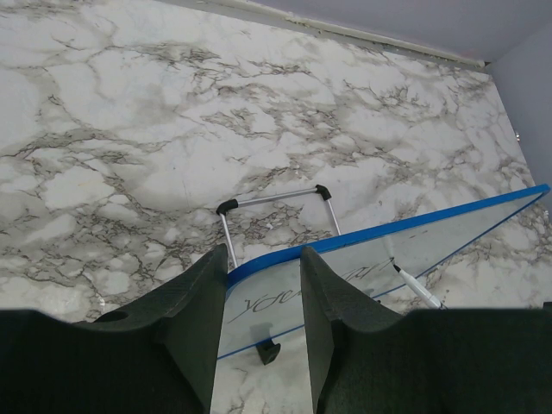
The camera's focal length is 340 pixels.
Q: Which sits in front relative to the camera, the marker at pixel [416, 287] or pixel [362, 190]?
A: It's the marker at pixel [416, 287].
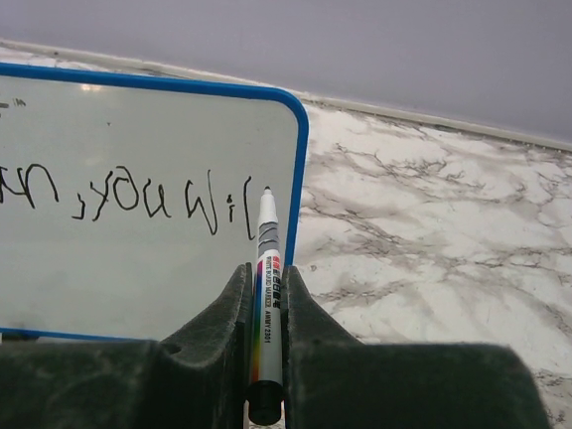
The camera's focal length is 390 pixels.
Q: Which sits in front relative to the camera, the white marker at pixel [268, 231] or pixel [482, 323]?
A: It's the white marker at pixel [268, 231].
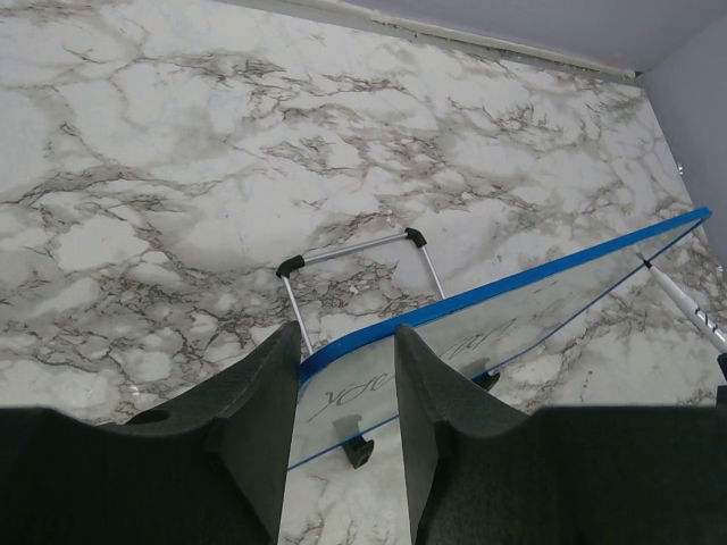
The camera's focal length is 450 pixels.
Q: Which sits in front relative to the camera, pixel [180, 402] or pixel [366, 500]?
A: It's pixel [180, 402].
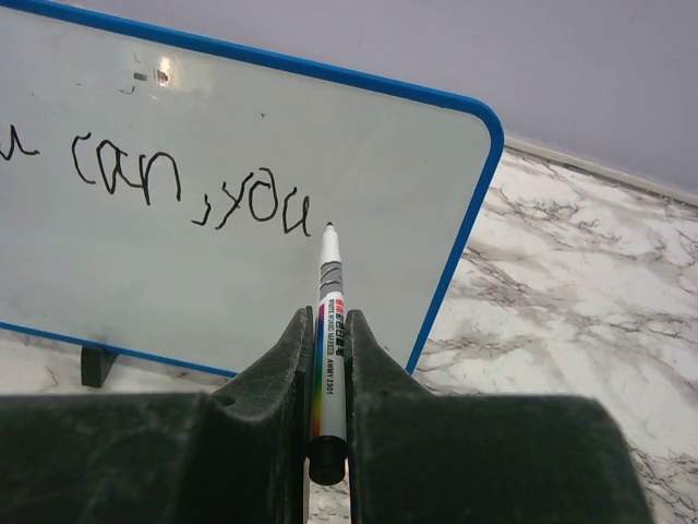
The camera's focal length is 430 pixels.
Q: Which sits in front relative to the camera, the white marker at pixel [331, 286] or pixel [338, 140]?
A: It's the white marker at pixel [331, 286].
